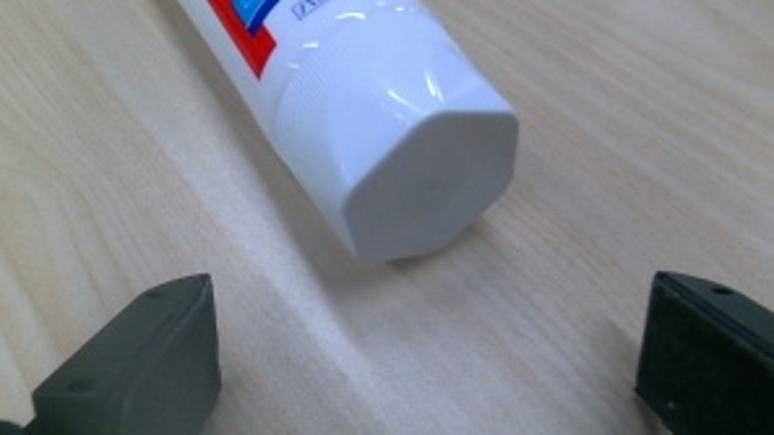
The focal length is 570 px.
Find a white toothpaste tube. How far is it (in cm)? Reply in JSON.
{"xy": [389, 123], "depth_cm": 8.4}
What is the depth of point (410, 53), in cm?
8.9
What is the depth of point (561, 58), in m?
0.145
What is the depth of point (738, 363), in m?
0.068
